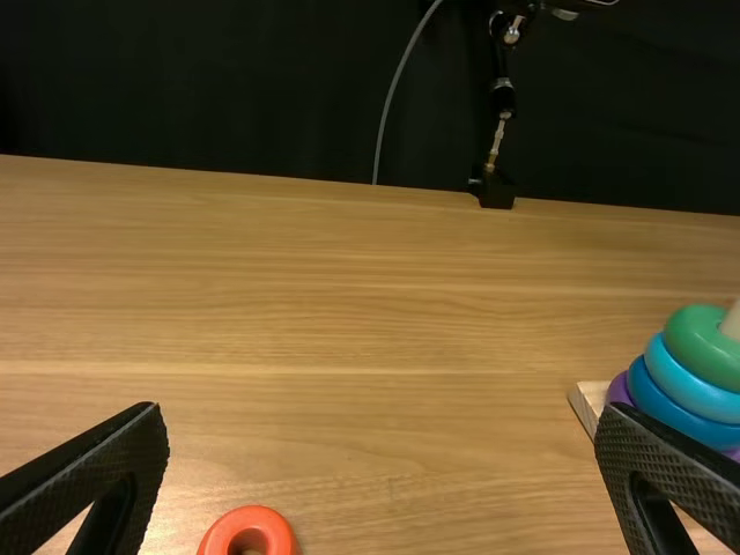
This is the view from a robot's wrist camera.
Say the depth of the point at column 343, row 149. Answer in a sentence.

The point at column 343, row 149 lies at roughly 65.3cm from the camera.

Estimate the distance between the camera and the point at column 94, row 415. Answer in a sentence.

The point at column 94, row 415 has a depth from the camera of 25.8cm.

Work out how far the point at column 717, row 334 is from the camera's viewpoint. Answer in a sentence.

In camera coordinates, the point at column 717, row 334 has a depth of 23.5cm.

The point at column 708, row 182 — depth? Answer in a sentence.

The distance from the camera to the point at column 708, row 182 is 77.5cm.

